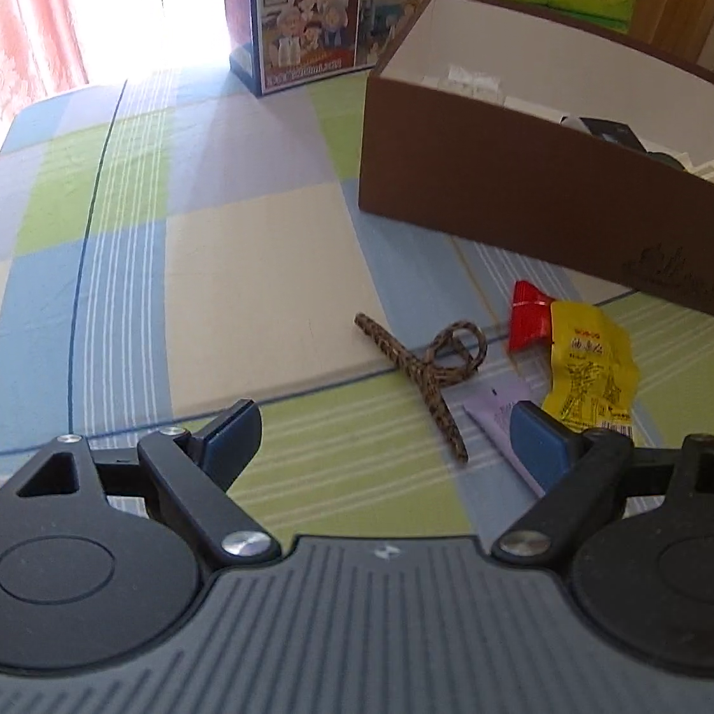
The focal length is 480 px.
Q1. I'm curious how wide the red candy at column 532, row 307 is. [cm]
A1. 2.8 cm.

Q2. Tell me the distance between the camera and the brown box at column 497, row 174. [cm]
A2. 30.8 cm.

